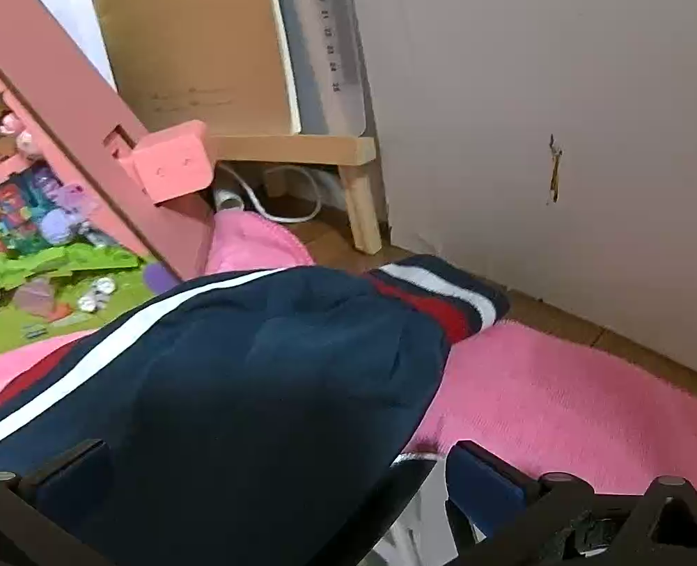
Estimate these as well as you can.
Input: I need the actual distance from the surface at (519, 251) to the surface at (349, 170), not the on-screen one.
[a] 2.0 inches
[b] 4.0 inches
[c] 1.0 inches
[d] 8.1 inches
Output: b
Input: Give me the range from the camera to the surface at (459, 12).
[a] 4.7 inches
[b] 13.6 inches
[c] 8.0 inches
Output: c
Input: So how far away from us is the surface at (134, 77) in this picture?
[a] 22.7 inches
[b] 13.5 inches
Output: b
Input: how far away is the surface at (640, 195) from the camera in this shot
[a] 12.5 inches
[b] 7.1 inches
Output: b
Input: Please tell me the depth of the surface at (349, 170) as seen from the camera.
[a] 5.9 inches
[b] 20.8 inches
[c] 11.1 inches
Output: c
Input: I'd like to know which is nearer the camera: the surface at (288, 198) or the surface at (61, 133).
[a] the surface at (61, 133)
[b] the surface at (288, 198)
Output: a
